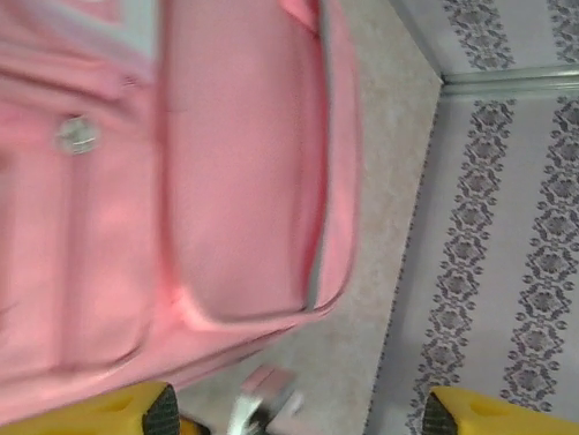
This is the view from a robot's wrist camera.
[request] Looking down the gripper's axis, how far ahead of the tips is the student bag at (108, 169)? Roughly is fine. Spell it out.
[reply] Twelve centimetres.
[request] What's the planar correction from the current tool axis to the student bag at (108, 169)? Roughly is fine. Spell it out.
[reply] Eight centimetres left, then one centimetre up.
